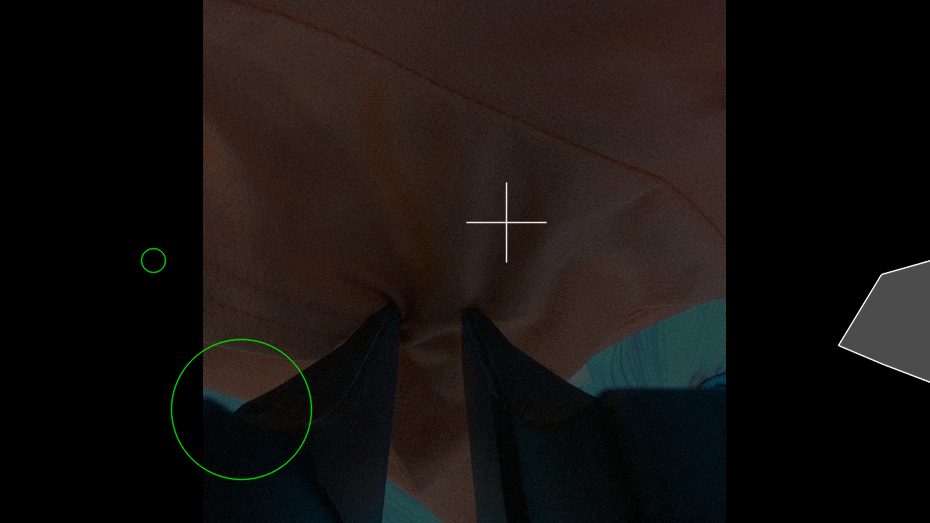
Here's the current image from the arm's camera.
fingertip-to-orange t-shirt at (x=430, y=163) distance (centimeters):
4.9
